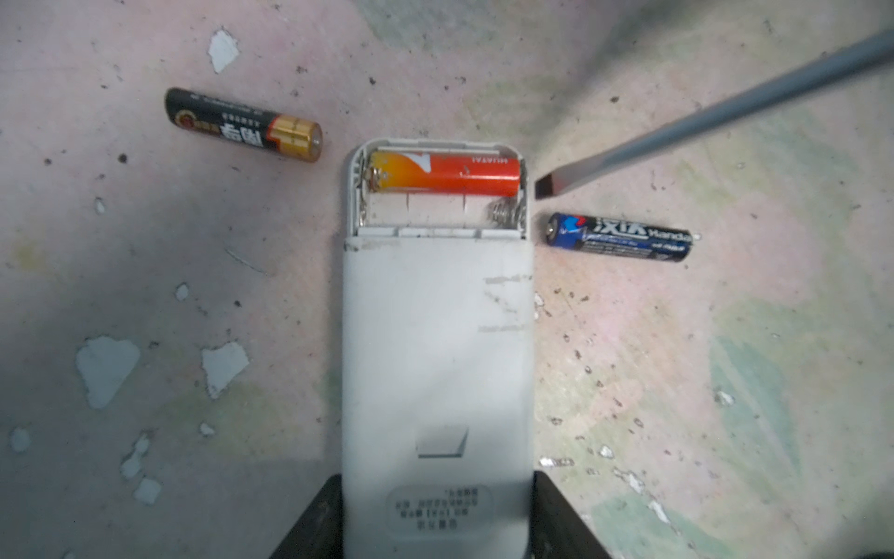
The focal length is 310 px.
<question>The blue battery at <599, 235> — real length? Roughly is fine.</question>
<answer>4 cm</answer>
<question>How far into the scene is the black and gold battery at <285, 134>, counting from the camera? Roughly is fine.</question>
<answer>9 cm</answer>
